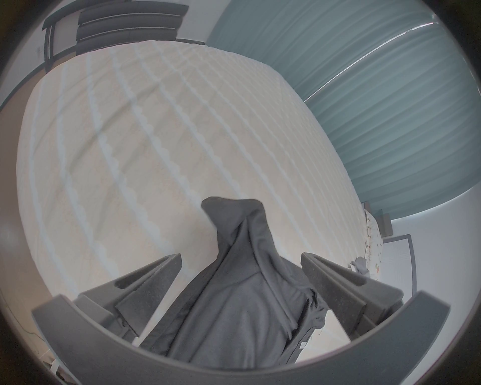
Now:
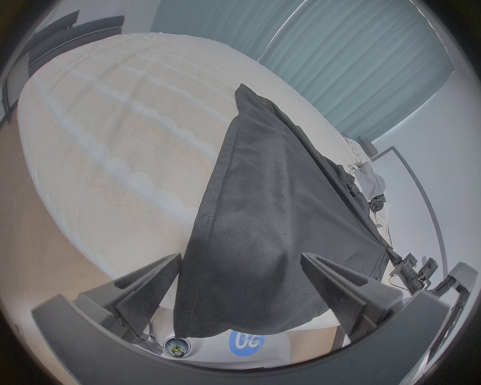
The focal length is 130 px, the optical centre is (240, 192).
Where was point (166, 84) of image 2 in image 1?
[135, 211]
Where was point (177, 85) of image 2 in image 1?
[148, 213]
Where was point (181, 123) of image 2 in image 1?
hidden
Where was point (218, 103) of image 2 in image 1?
[191, 250]
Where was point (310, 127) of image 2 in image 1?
[322, 230]
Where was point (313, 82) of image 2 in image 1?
[356, 142]
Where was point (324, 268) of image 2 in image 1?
on the gripper
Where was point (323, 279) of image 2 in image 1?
on the gripper
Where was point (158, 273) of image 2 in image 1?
on the gripper
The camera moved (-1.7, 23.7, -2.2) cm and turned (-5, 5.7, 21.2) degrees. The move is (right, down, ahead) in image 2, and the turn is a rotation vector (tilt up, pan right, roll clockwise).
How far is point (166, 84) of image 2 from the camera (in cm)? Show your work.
In image 1: (135, 211)
Lens distortion: too large to triangulate
Depth ≈ 15.4 cm
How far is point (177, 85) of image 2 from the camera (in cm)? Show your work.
In image 1: (148, 213)
Lens distortion: too large to triangulate
Depth ≈ 16.5 cm
